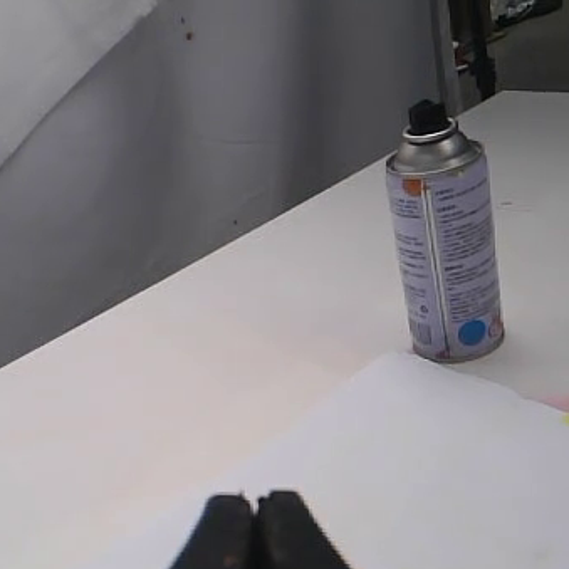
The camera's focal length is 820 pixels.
### So how far away from us is the can at (443, 252) in this picture (metres)? A rough figure will do. Number only.
0.50

### Edge to edge, how wide is the can at (443, 252) (metres)? A rough figure will do. Number only.
0.06

### Give the true size of the can at (443, 252) along its longest axis. [metres] A rough figure will do. Number only.
0.16

### Distance of the paper at (469, 522) from the lens (metres)? A rough figure will do. Number only.
0.41

